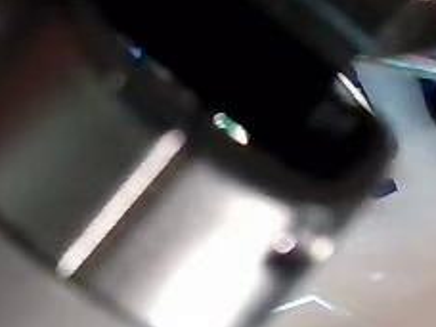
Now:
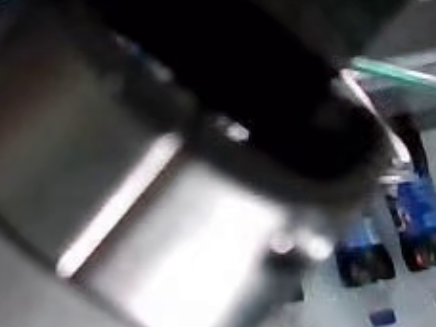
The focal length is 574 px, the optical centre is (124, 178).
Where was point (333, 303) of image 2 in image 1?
[427, 142]
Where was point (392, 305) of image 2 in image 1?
out of view
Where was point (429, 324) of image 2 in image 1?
out of view
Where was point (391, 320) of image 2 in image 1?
out of view
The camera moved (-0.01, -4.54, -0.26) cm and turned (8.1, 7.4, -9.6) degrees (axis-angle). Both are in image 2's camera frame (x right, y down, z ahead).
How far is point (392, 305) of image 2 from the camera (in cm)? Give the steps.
Match in image 1: out of view, so can't triangulate
Depth ≈ 71.6 cm
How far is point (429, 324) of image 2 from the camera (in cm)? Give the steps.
Match in image 1: out of view, so can't triangulate
Depth ≈ 71.6 cm
